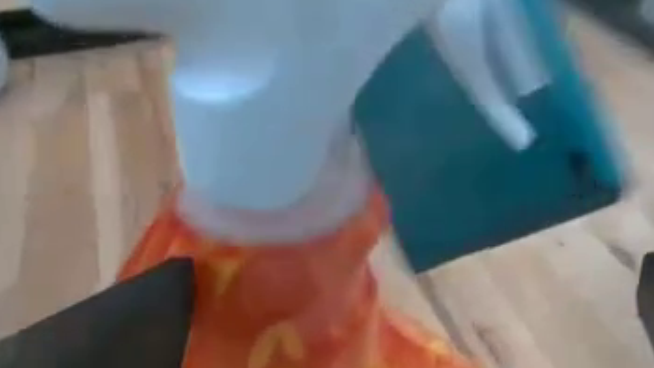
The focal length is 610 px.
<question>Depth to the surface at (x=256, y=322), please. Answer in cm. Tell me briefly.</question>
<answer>11.3cm, roughly.</answer>
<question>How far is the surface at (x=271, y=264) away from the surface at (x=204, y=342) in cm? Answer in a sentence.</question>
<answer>That's roughly 2.0cm.</answer>
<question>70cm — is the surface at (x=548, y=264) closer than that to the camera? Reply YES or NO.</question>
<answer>YES.</answer>
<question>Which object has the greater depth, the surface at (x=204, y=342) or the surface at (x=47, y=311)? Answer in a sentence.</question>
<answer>The surface at (x=47, y=311) is further.</answer>
